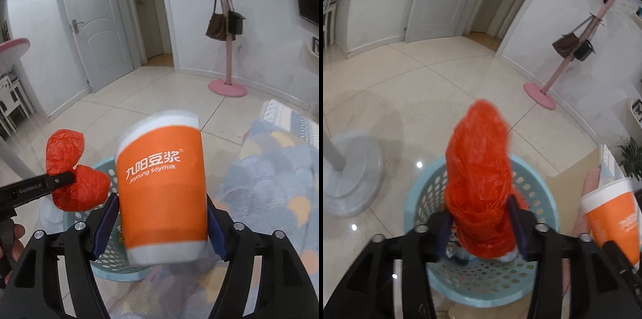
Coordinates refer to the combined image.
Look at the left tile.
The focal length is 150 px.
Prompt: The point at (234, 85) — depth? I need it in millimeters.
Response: 1148 mm

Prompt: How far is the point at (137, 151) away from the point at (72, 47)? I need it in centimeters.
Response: 188 cm

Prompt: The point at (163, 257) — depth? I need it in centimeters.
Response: 7 cm

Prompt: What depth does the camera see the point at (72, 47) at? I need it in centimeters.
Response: 112 cm

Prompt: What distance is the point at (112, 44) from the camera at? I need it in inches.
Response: 58 in

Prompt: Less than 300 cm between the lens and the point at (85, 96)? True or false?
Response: true

